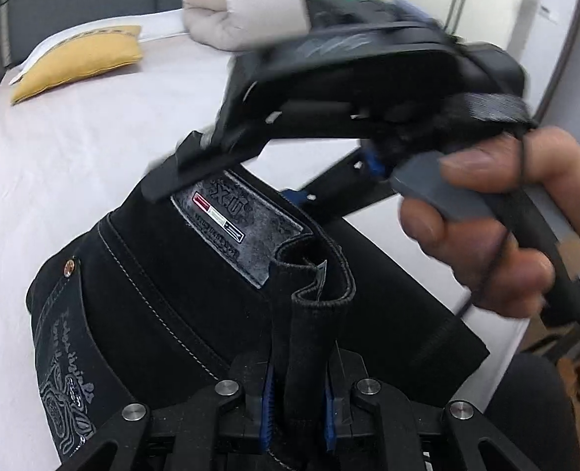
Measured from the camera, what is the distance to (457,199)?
107mm

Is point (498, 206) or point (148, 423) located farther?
point (498, 206)

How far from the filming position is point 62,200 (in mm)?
310

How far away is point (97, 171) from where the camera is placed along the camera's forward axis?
1.171 feet

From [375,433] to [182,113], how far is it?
560mm

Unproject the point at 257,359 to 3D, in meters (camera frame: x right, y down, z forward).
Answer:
(-0.011, 0.039, 0.092)

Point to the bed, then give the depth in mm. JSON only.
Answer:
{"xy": [59, 168], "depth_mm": 355}

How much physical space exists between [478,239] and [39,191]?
1.534 ft

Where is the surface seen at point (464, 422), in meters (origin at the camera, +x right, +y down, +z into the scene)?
(0.042, 0.045, 0.056)

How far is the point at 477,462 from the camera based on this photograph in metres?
0.04

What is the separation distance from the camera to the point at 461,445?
49 mm

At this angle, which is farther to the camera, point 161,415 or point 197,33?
point 197,33

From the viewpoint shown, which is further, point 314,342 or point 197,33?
point 197,33

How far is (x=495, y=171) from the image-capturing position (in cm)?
9.1

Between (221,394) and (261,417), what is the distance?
12 mm

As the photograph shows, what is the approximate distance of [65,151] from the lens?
38.8 centimetres

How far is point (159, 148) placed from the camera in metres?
0.41

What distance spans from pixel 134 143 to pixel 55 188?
141 millimetres

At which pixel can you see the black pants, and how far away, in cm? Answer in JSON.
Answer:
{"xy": [187, 287], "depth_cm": 14.6}
